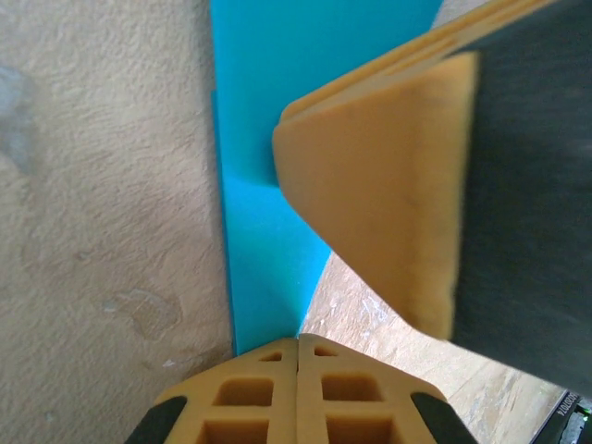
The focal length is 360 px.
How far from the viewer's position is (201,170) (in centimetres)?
6.7

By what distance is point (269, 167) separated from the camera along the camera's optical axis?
7.5cm

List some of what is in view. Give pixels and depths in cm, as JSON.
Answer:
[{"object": "paper", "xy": [264, 139], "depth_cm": 7.3}]

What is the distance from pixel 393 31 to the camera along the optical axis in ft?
0.289

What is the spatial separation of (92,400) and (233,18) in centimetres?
7.4

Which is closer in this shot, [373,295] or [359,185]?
[359,185]

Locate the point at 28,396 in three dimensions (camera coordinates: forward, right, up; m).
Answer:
(0.059, -0.043, -0.029)

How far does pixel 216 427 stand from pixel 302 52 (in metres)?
0.072

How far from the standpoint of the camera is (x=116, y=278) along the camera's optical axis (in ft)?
0.206

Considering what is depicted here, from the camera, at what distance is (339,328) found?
0.342ft

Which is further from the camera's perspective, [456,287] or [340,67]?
[340,67]

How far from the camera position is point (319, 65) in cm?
7.8

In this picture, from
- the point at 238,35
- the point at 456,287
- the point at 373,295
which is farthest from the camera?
the point at 373,295

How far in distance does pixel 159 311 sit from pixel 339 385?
0.038m

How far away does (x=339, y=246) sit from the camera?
0.189 ft

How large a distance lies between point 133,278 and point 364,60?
0.229ft

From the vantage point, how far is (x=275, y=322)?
8.7 centimetres

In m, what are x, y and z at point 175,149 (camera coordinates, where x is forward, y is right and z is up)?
(0.064, -0.021, 0.012)
